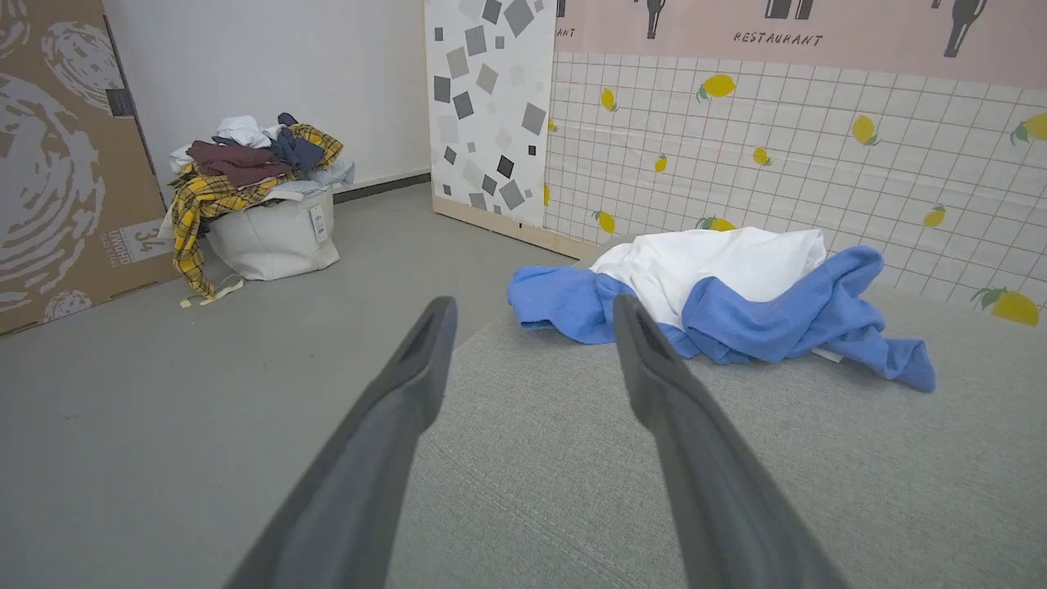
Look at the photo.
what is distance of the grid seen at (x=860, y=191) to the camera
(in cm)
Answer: 84.9 cm.
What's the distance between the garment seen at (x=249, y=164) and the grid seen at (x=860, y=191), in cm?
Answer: 145.3 cm.
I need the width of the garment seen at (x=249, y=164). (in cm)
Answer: 10.2 cm.
